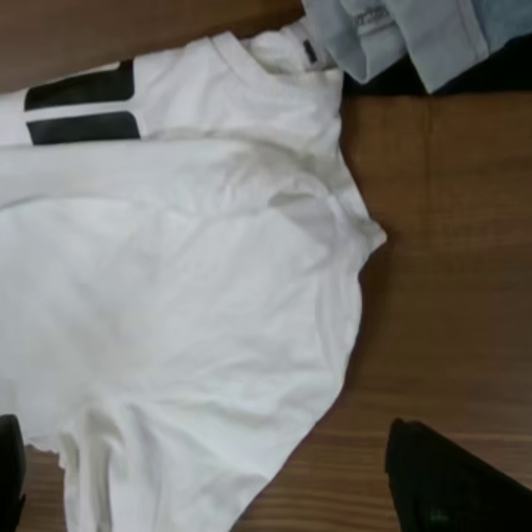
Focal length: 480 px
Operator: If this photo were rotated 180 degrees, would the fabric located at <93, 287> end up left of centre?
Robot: no
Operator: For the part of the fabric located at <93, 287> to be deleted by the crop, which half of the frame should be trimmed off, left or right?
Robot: left
